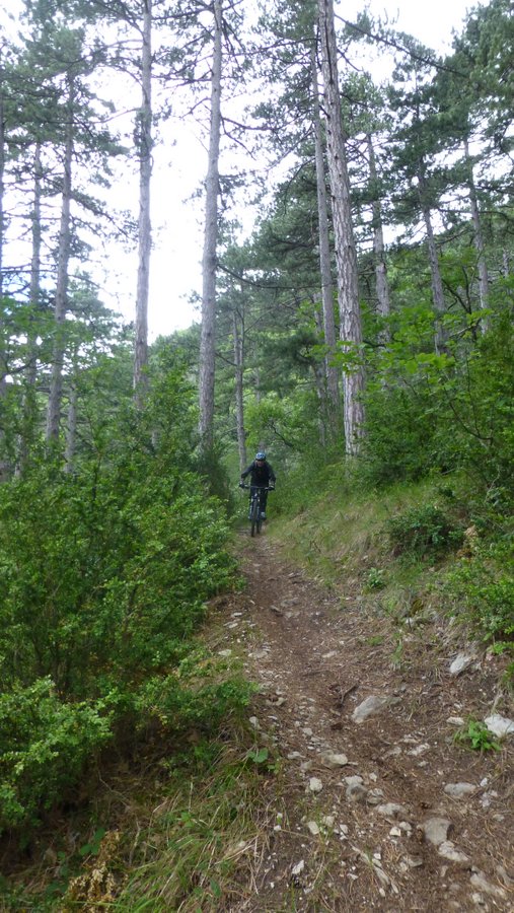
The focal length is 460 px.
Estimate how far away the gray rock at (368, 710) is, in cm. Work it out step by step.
Endpoints: (351, 719), (390, 697)
Real size ≈ 28.8 cm
Apparent size = sqrt((390 - 351)^2 + (719 - 697)^2) = 45 px
Depth = focal length * real size / apparent size = 460 * 28.8 / 45 = 294.4 cm
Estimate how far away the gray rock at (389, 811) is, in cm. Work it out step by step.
Endpoints: (377, 810), (406, 810)
Real size ≈ 13.7 cm
Apparent size = 406 - 377 = 29 px
Depth = focal length * real size / apparent size = 460 * 13.7 / 29 = 217.3 cm
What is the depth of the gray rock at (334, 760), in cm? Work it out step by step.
Endpoints: (320, 760), (348, 760)
Real size ≈ 14.7 cm
Apparent size = 348 - 320 = 28 px
Depth = focal length * real size / apparent size = 460 * 14.7 / 28 = 241.5 cm
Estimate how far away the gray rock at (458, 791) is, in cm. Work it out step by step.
Endpoints: (444, 791), (476, 789)
Real size ≈ 15.7 cm
Apparent size = sqrt((476 - 444)^2 + (791 - 789)^2) = 32 px
Depth = focal length * real size / apparent size = 460 * 15.7 / 32 = 225.7 cm
